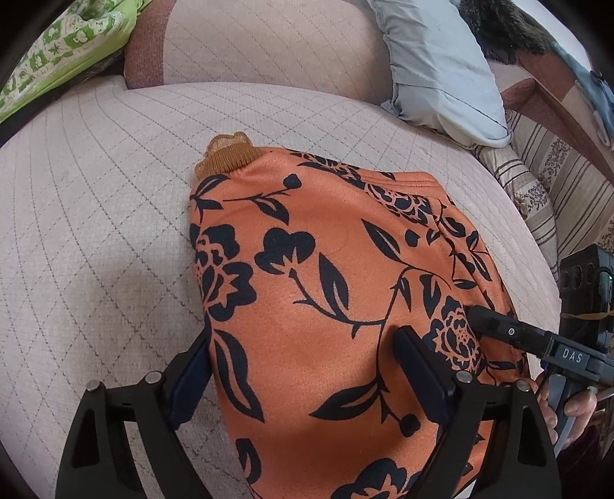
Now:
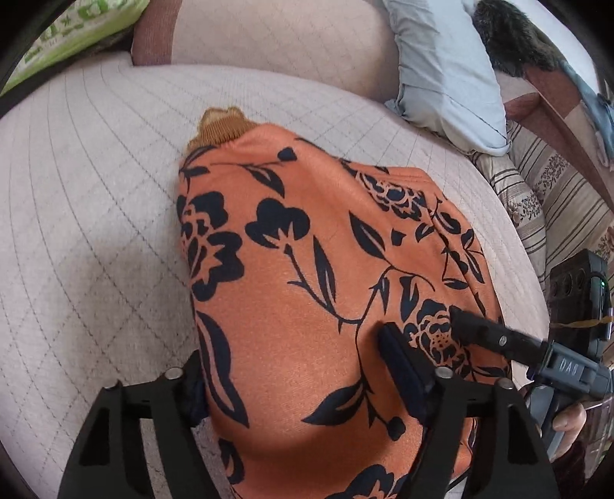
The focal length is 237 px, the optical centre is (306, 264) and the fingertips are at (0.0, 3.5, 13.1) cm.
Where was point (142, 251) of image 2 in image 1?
[141, 273]
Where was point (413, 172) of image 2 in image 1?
[418, 177]
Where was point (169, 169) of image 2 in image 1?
[164, 190]
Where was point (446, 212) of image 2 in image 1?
[450, 216]
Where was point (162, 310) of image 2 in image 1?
[162, 329]
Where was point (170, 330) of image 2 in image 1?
[170, 349]
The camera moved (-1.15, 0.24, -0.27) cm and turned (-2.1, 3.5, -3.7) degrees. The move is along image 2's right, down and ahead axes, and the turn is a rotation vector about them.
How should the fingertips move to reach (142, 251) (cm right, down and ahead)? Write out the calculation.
In image 1: (141, 273)
Lens distortion: too large to triangulate
Estimated depth ≈ 12.5 cm
Right of the camera ≈ -10.5 cm
Down from the camera ≈ -0.8 cm
Offset = (right, down, depth) − fingertips = (-10.5, -0.8, 12.5) − (0.0, 3.5, 13.1) = (-10.5, -4.3, -0.6) cm
Is that point where the fingertips would close? no
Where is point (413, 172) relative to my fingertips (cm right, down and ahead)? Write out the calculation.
In image 1: (418, 177)
Lens distortion: too large to triangulate
Estimated depth ≈ 21.9 cm
Right of the camera ≈ 11.3 cm
Down from the camera ≈ -9.7 cm
Offset = (right, down, depth) − fingertips = (11.3, -9.7, 21.9) − (0.0, 3.5, 13.1) = (11.3, -13.2, 8.8) cm
Is that point where the fingertips would close? no
